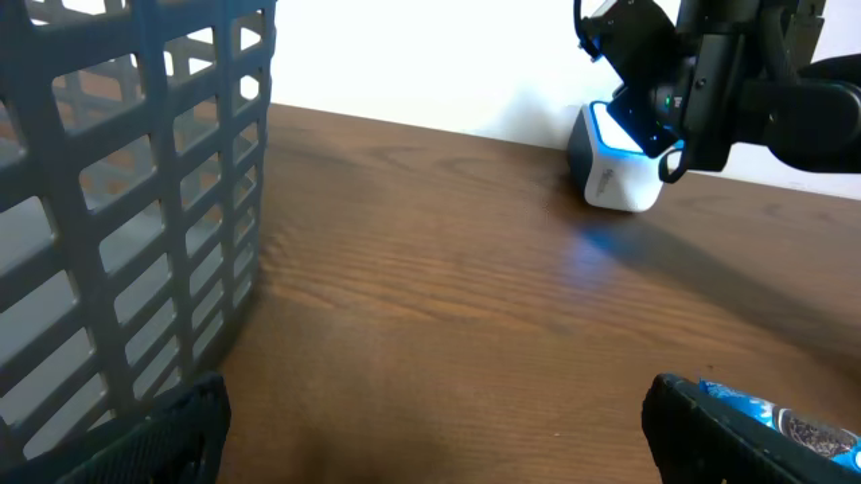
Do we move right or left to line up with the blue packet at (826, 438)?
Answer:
right
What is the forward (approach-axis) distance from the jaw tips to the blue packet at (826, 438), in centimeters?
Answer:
11.4 centimeters
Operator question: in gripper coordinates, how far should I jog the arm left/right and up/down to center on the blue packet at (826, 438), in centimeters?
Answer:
right: 23.8 centimeters and down: 15.0 centimeters
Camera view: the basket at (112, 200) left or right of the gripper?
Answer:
left
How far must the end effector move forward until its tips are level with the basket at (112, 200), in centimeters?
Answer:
4.2 centimeters
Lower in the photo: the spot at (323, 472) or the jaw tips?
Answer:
the spot at (323, 472)
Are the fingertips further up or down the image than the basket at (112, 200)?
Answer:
down
